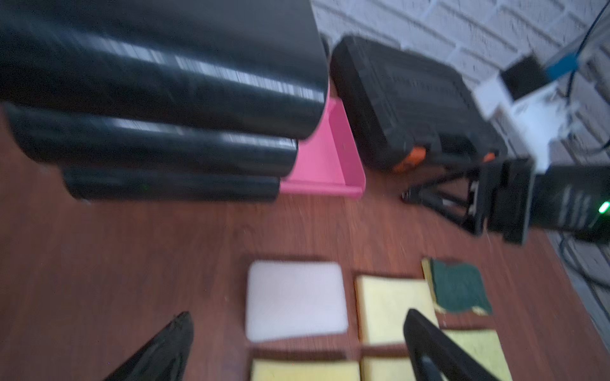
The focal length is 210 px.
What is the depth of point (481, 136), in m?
0.43
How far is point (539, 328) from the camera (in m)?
0.39
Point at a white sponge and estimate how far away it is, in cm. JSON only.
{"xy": [295, 303], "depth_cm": 23.2}
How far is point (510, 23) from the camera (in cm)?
51.0
